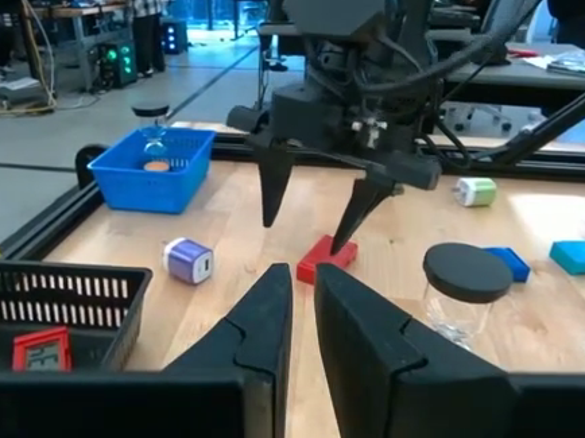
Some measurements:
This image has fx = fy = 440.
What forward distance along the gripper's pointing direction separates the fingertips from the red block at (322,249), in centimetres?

27.0

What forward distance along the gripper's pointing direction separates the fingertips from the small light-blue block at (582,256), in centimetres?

25.7

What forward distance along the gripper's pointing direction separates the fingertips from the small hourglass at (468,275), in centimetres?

11.0

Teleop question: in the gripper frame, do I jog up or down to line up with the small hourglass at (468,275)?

down

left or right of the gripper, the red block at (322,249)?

right

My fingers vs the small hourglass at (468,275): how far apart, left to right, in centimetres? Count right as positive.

+10.3

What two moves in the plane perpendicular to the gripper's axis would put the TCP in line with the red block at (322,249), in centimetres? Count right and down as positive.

+4.9, +12.6

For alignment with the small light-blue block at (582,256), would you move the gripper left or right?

right

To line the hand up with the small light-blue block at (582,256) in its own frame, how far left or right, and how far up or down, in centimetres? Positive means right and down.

+28.4, +12.6

